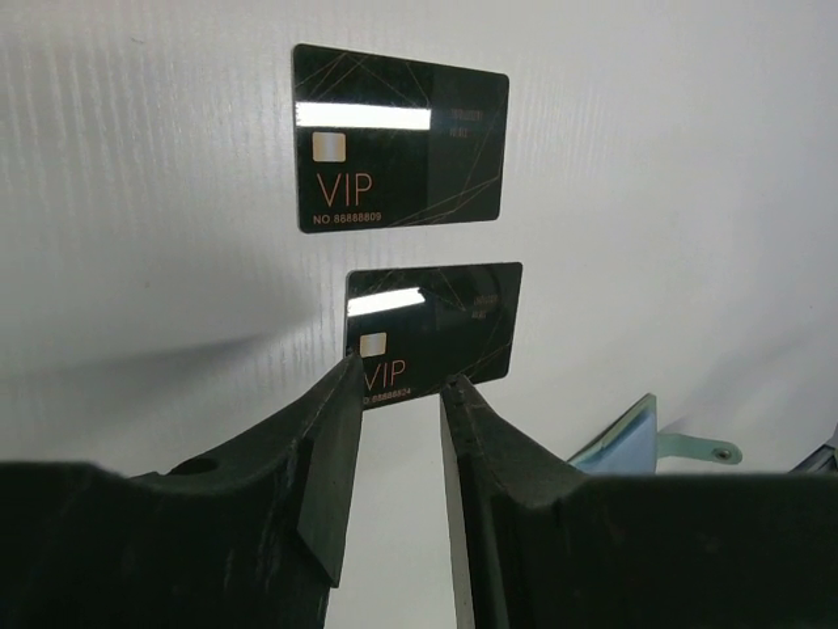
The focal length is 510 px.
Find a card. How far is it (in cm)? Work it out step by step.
Pixel: (400, 136)
Edges: (400, 59), (400, 226)
Size in pixels = 226 − 59 = 167 px
True size ≈ 5.3 cm
Depth = focal length × true size ÷ size in pixels = 510 × 5.3 ÷ 167 = 16.2 cm
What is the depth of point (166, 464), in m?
0.154
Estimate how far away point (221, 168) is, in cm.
14.0
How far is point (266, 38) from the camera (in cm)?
13.8
